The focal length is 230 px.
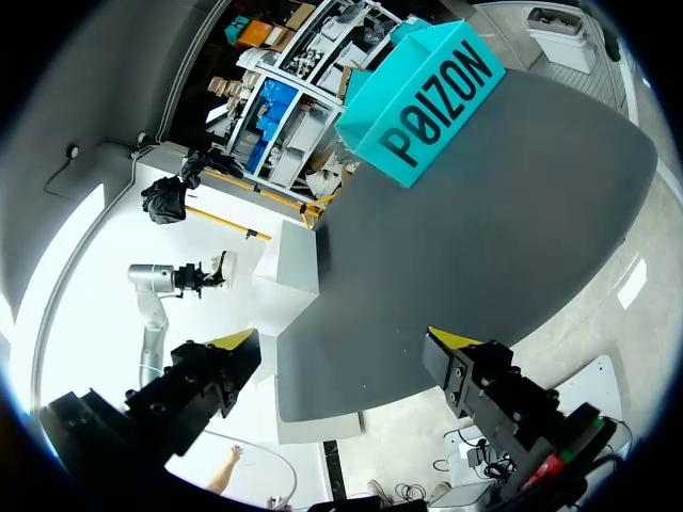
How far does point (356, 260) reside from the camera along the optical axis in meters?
0.558

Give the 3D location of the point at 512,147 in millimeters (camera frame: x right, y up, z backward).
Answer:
(280, 176, -261)

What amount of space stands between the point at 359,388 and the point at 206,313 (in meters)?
1.569

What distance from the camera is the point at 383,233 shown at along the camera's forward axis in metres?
0.503

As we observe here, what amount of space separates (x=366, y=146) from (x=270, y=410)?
135.8 centimetres

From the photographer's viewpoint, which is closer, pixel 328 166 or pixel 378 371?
pixel 378 371

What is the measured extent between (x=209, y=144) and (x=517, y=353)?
12.351 feet

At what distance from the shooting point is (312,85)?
1.707 meters

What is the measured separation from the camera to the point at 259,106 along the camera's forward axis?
6.417ft

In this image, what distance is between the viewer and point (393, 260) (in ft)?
1.468

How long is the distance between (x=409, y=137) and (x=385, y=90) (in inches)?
11.50

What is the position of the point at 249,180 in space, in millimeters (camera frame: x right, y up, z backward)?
(-1114, 867, -2394)

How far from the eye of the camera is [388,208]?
1.687ft

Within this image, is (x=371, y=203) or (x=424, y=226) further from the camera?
(x=371, y=203)

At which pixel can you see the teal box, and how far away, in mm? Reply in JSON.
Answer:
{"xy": [427, 101], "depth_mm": 330}

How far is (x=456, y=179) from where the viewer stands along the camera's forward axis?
0.360 m

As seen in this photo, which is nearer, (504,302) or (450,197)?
(504,302)

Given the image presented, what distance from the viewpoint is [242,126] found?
6.555 feet
